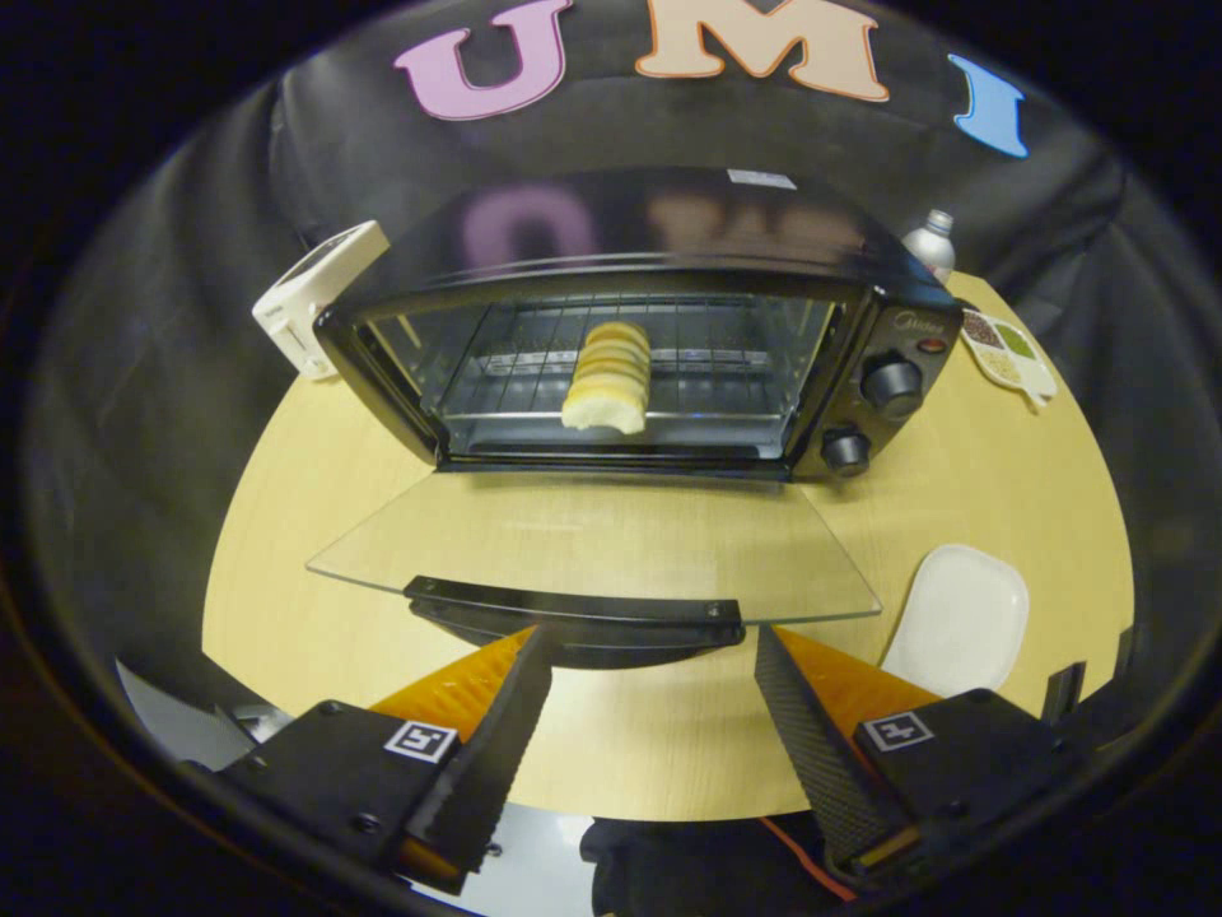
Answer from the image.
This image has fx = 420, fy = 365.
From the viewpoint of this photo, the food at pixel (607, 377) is 23.9 cm away.
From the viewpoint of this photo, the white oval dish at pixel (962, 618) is 23.8 cm away.
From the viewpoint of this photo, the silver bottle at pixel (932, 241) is 27.8 cm away.
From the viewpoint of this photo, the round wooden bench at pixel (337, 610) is 26.1 cm away.
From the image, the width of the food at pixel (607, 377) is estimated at 4.6 cm.
